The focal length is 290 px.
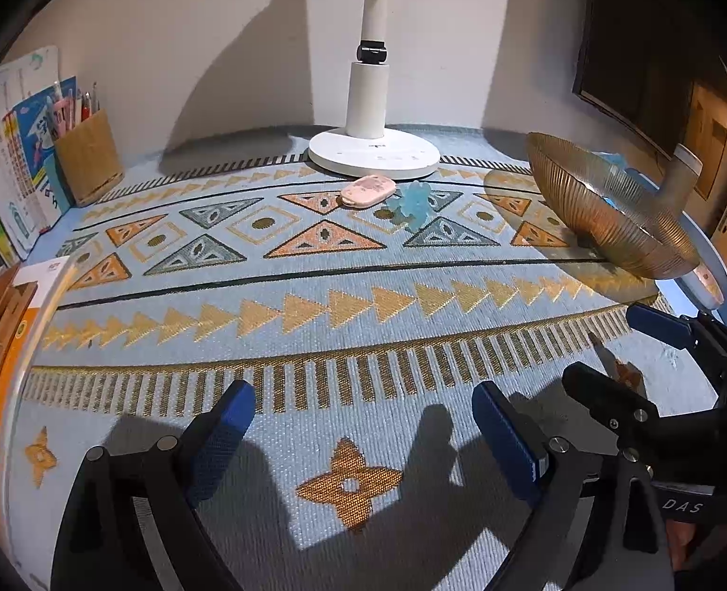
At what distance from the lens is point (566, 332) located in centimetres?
16.5

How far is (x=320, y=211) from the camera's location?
0.235 m

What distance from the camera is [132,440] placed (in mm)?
98

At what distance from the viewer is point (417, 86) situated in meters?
0.344

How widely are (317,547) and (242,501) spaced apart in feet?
0.121

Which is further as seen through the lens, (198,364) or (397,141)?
(397,141)

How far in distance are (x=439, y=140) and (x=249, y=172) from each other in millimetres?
288

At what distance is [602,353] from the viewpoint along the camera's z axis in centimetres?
15.4

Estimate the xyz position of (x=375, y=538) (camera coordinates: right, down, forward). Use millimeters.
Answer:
(5, 98, 87)

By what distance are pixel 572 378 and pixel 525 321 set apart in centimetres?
6.7

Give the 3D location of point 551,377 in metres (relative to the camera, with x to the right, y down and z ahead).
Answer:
(0.112, 0.048, 0.142)

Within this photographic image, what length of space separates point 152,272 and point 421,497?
225mm

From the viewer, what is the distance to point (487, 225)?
0.244 meters

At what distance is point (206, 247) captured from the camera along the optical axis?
0.197 meters

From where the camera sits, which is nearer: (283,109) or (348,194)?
(348,194)

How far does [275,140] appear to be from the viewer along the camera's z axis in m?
0.352

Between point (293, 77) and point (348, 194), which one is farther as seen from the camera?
point (293, 77)
